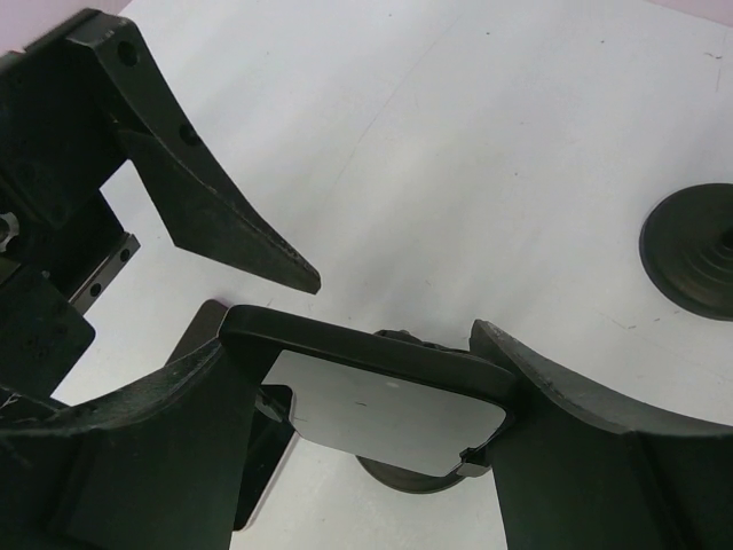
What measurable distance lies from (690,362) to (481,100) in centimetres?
29.3

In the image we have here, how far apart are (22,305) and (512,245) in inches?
13.26

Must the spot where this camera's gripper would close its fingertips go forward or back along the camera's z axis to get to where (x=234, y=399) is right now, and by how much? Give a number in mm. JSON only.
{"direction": "back", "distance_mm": 34}

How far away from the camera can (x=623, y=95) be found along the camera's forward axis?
41.0cm

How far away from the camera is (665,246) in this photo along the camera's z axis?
0.345 meters

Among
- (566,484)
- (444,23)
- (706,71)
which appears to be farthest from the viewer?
(444,23)

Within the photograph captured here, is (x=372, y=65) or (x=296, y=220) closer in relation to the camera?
(x=296, y=220)

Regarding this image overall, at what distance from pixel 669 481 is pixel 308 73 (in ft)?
1.729

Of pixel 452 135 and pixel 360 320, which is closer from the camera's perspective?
pixel 360 320

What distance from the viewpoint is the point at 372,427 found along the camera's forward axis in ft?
0.474

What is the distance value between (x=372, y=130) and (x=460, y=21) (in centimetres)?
16.1

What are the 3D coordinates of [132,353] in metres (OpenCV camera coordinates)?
(-0.230, 0.072, 0.426)

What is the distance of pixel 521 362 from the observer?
103 mm

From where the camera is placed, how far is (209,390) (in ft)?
0.322

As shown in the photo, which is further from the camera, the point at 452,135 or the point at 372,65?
the point at 372,65

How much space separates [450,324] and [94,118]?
28.7 centimetres

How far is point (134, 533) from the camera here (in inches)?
2.86

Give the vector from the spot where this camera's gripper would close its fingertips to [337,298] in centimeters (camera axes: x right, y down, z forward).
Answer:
(-2.9, 0.1, 25.3)

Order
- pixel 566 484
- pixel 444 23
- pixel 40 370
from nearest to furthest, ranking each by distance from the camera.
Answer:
1. pixel 566 484
2. pixel 40 370
3. pixel 444 23

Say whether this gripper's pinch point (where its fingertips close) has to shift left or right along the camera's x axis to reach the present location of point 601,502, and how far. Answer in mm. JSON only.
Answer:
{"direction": "right", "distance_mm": 36}

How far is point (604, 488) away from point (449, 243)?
13.35 inches

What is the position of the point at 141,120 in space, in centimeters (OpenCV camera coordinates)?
(-8.0, -5.5, 15.5)

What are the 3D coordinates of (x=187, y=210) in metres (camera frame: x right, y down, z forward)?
(-0.077, -0.028, 0.186)

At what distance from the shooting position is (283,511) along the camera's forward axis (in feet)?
1.151

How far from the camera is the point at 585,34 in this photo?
441 mm

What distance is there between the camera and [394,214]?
418 mm

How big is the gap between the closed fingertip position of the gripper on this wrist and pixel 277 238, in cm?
6.3
